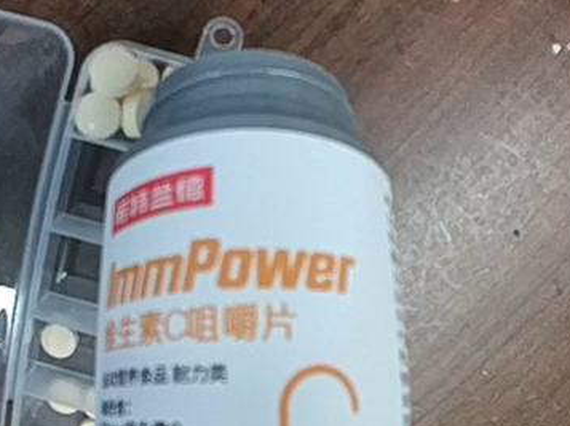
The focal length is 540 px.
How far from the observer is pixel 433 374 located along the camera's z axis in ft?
0.57

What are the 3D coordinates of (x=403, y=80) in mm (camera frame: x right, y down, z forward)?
(35, -40, 155)

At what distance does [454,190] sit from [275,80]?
0.09 m

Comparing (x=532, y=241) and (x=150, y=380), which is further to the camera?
(x=532, y=241)

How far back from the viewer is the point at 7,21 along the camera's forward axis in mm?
136

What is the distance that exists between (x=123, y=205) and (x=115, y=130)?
0.191 ft

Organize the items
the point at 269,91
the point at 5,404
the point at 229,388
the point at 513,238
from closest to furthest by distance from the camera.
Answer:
the point at 229,388
the point at 269,91
the point at 5,404
the point at 513,238

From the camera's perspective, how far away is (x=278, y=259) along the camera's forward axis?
70 millimetres

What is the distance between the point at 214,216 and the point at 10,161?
102 mm

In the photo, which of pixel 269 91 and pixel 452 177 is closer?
pixel 269 91

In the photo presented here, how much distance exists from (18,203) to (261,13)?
0.09m

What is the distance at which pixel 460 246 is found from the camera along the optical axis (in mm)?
167

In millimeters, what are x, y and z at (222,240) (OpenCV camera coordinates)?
(-8, 4, 70)

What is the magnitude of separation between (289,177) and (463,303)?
4.65 inches

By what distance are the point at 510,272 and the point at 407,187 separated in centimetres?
4.9

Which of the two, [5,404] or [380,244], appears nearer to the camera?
[380,244]

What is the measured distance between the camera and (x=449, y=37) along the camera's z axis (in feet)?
0.51

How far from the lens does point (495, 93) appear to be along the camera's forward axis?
0.16 m

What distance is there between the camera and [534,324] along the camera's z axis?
0.580 ft

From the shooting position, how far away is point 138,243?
0.07 metres

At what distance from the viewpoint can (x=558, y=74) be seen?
161mm

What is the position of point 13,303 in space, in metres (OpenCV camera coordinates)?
(-0.083, 0.027, 0.148)

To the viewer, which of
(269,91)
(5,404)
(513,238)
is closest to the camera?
(269,91)
